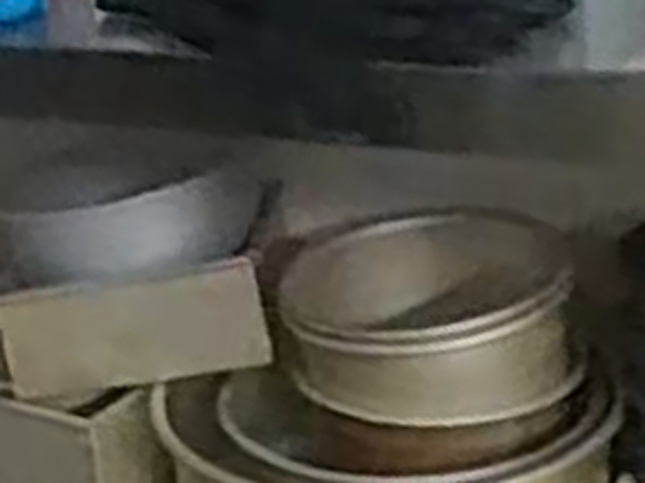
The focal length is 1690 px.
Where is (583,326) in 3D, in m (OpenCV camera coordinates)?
(0.143, 0.047, 0.953)

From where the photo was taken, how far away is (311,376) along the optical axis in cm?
93.8

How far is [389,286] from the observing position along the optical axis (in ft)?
3.14

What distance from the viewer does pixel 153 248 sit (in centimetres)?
96.9

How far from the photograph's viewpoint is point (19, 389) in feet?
3.15

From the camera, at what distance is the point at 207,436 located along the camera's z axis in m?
0.98

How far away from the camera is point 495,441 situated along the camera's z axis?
932 mm

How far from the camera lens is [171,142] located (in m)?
1.03

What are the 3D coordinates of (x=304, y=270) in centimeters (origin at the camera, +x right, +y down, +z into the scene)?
(-1.0, 1.6, 95.7)

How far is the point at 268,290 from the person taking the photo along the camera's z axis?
3.114ft

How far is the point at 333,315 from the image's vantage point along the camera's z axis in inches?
37.35

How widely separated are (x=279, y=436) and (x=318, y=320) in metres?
0.09

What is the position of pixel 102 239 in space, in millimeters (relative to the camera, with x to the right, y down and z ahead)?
(-127, -1, 968)
